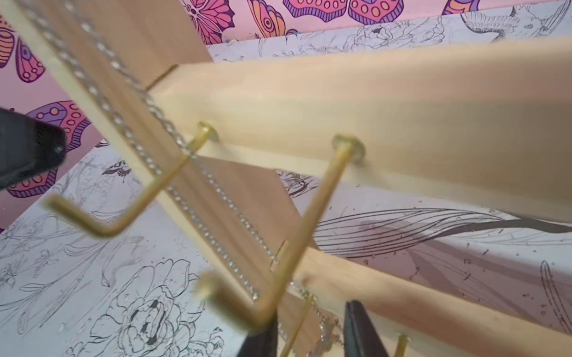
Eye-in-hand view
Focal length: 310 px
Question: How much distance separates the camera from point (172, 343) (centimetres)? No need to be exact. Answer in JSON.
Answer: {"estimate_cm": 25}

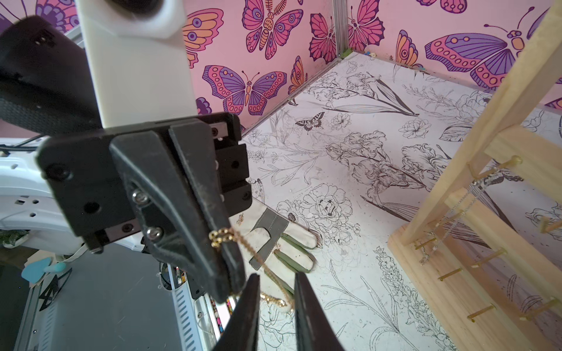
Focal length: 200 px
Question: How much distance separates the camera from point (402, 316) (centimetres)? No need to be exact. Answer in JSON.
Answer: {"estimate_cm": 31}

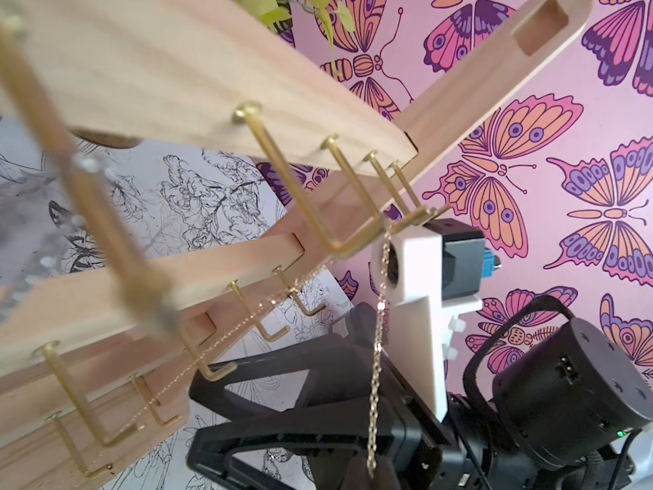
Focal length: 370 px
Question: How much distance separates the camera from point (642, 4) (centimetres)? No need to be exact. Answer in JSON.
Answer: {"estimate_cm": 48}

